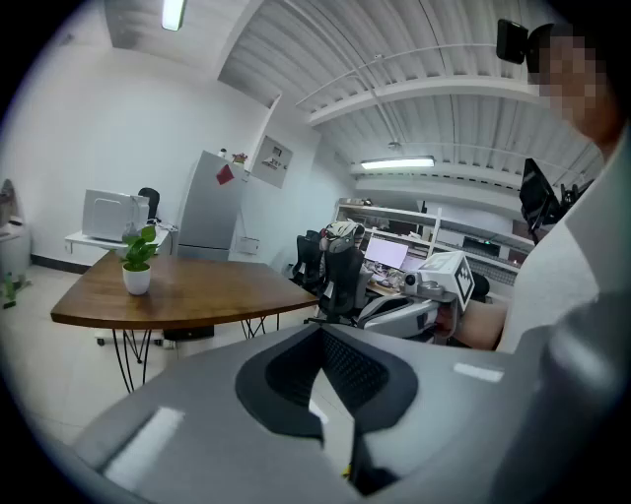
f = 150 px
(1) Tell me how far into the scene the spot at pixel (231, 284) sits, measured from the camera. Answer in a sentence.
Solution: The z-distance from the camera to the spot at pixel (231, 284) is 0.61 m.
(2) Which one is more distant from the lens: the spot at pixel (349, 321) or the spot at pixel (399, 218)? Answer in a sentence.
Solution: Of the spot at pixel (349, 321) and the spot at pixel (399, 218), the one farther from the camera is the spot at pixel (399, 218).
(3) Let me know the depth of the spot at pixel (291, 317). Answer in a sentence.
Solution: The distance between the camera and the spot at pixel (291, 317) comes out to 1.76 m.
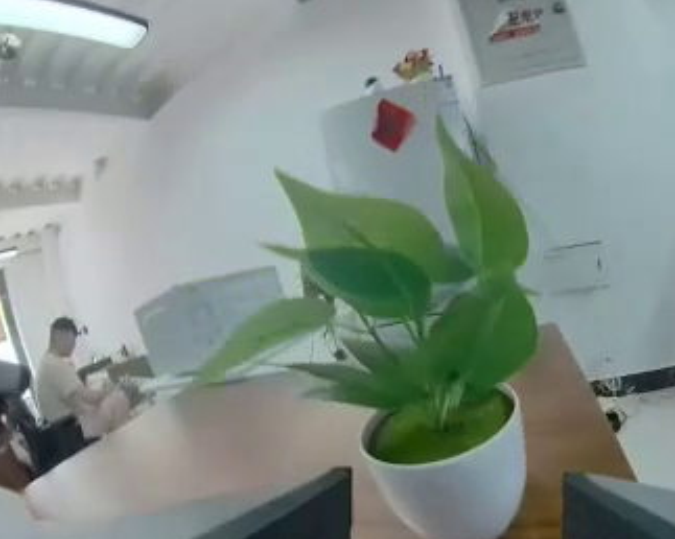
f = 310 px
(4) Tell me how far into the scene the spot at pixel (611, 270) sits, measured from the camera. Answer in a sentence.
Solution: The z-distance from the camera to the spot at pixel (611, 270) is 1.00 m.
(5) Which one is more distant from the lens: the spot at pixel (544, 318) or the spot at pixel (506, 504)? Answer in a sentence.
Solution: Of the spot at pixel (544, 318) and the spot at pixel (506, 504), the one farther from the camera is the spot at pixel (544, 318).
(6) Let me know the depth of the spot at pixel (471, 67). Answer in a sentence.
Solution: The distance between the camera and the spot at pixel (471, 67) comes out to 1.24 m.
